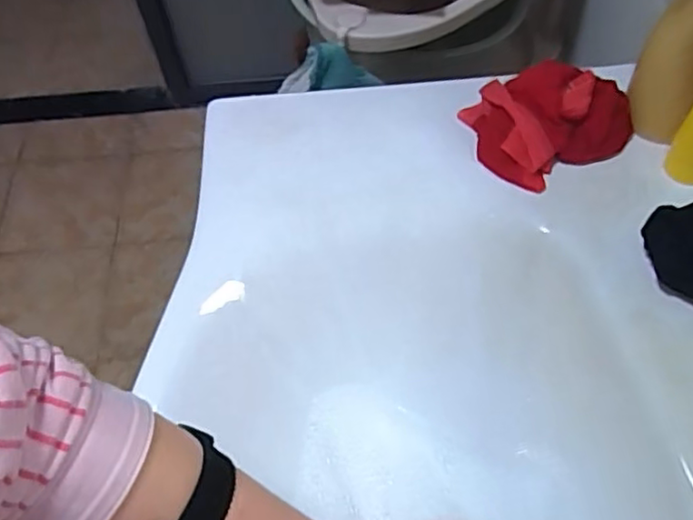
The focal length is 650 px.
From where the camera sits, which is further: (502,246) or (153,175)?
(153,175)

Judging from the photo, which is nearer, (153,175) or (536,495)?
(536,495)

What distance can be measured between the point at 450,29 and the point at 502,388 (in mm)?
366

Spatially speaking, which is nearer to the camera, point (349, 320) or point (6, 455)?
point (6, 455)

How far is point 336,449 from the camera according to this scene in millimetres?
498

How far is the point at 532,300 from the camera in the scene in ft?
1.649

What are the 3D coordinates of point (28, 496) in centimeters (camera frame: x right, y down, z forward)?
(-12.7, 9.5, 26.5)

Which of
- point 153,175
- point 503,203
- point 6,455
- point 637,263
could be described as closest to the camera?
point 6,455

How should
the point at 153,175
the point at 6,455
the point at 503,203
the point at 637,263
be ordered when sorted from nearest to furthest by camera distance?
the point at 6,455, the point at 637,263, the point at 503,203, the point at 153,175

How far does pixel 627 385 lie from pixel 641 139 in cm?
20.9

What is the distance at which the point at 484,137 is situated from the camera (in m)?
0.542

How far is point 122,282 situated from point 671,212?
129.6 centimetres

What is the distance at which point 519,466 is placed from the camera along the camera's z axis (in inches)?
19.30

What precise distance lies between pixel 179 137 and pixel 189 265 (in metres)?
1.389

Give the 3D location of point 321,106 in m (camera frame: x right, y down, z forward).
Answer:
(-0.022, -0.136, 0.582)

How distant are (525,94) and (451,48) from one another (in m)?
0.270

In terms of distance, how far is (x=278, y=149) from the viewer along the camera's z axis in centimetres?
55.5

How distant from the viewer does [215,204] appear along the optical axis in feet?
1.727

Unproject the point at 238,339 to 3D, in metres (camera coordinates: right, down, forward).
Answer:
(-0.082, 0.061, 0.500)

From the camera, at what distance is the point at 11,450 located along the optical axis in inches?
9.80

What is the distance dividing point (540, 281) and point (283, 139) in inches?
9.59

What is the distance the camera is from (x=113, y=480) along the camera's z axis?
0.911 ft

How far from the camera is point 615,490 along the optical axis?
1.490 feet
